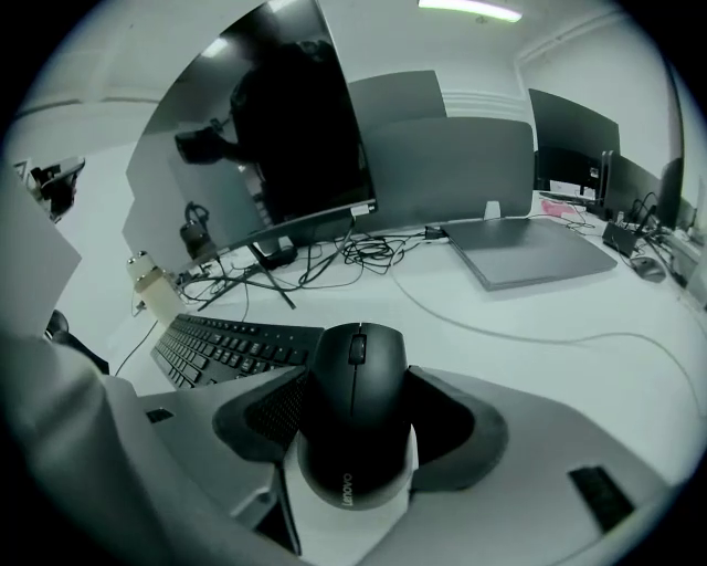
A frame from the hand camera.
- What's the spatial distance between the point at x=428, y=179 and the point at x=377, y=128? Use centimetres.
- Around 18.8 centimetres
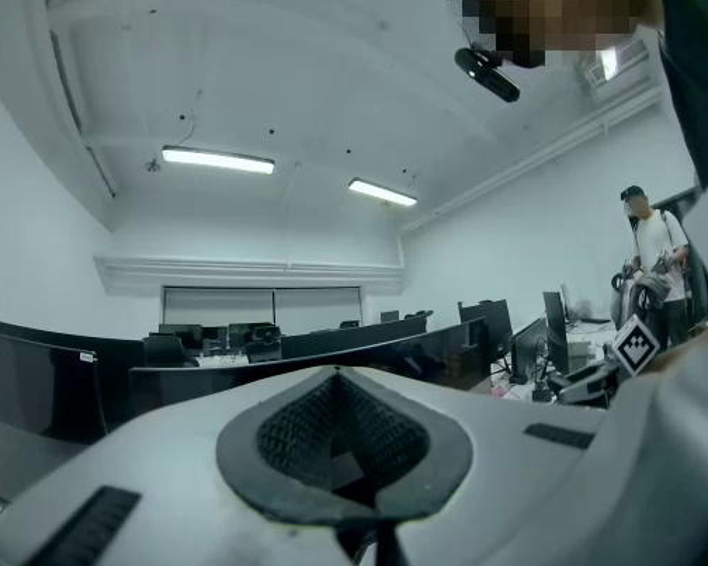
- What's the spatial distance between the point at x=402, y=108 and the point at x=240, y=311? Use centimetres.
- Around 384.9 centimetres
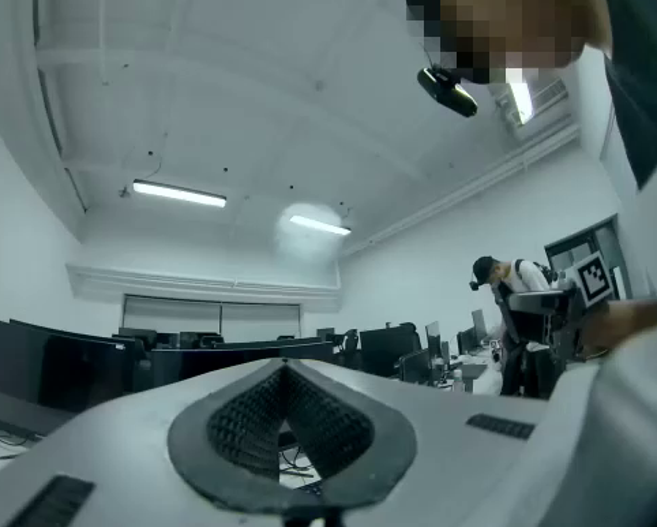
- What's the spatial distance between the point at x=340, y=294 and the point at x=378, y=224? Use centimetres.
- Around 189.7 centimetres
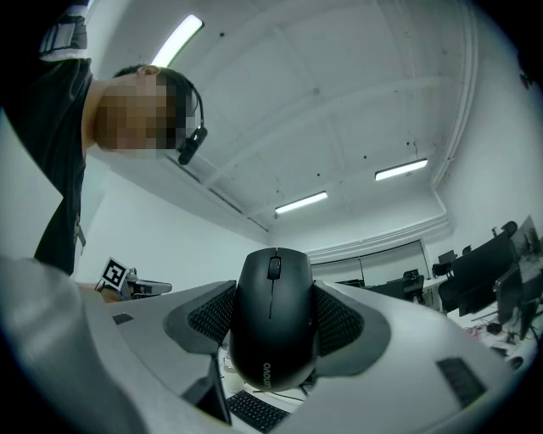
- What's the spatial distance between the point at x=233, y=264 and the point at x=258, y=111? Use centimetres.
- Around 310.4 centimetres
